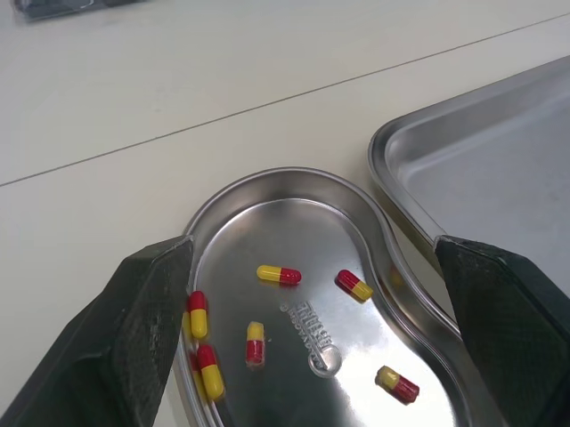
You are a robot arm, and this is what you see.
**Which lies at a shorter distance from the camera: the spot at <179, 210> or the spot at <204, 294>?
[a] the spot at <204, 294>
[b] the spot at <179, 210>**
[a] the spot at <204, 294>

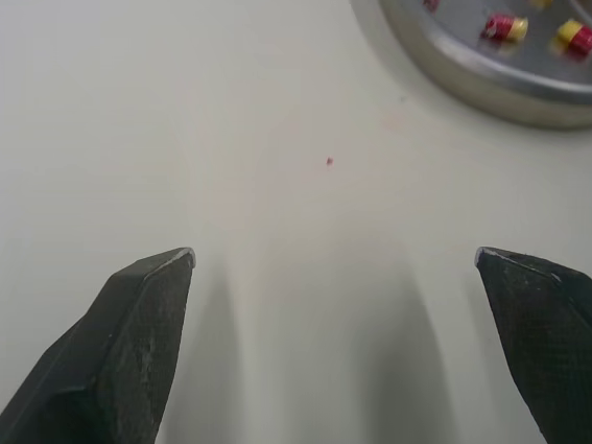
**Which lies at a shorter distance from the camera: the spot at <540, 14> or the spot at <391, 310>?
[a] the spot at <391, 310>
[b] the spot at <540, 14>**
[a] the spot at <391, 310>

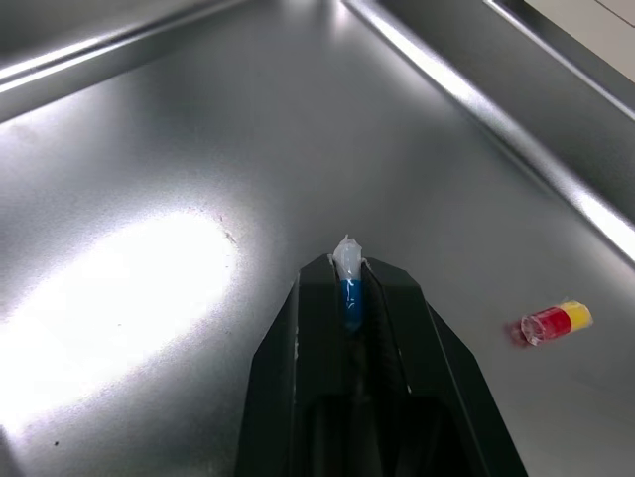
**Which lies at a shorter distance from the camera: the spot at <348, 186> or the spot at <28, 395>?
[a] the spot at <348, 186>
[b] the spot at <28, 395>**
[b] the spot at <28, 395>

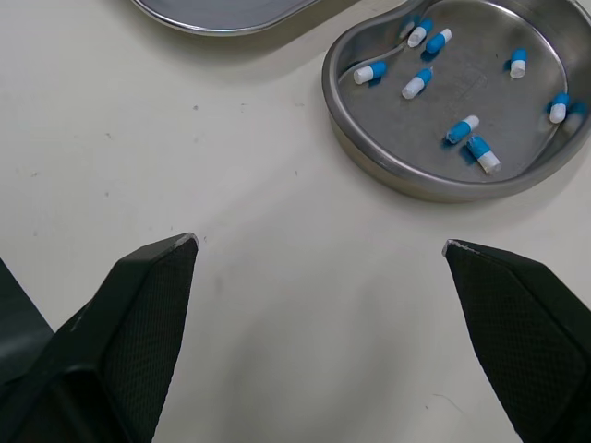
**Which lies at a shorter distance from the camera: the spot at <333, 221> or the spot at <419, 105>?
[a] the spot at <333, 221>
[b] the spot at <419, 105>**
[a] the spot at <333, 221>

